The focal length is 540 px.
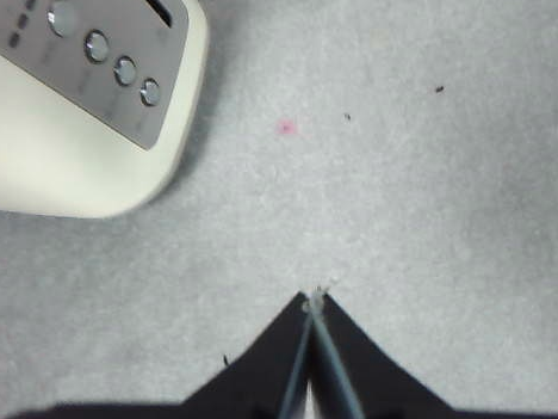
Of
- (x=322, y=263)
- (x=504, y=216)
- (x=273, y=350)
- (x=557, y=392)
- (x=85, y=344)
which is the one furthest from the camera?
(x=85, y=344)

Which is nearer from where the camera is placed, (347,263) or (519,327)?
(519,327)

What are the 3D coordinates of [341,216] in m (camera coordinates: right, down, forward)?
(0.033, 0.004, 0.284)

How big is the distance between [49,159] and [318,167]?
0.132 meters

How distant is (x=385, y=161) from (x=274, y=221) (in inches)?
2.70

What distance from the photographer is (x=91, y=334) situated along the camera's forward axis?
0.315 metres

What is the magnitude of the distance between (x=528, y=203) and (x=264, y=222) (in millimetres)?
137

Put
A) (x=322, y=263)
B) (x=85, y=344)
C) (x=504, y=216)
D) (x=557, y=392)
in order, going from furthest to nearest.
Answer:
1. (x=85, y=344)
2. (x=322, y=263)
3. (x=504, y=216)
4. (x=557, y=392)

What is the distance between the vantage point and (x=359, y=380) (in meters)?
0.088

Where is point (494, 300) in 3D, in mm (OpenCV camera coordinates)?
(102, 43, 249)

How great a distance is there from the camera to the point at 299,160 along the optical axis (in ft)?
0.984

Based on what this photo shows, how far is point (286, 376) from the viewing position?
3.51 inches

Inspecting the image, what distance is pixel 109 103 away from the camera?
0.242 metres

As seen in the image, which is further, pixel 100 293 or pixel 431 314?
pixel 100 293

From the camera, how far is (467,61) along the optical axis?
282mm

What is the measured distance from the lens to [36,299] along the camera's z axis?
13.12 inches

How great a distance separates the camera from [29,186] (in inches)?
10.03

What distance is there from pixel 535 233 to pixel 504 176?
3.2 centimetres

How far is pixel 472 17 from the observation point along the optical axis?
288mm

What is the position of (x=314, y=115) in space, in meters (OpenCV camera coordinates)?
(0.020, -0.054, 0.304)

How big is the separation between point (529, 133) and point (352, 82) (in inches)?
3.91

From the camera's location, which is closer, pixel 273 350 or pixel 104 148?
pixel 273 350

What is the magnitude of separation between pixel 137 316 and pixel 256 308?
0.231 ft
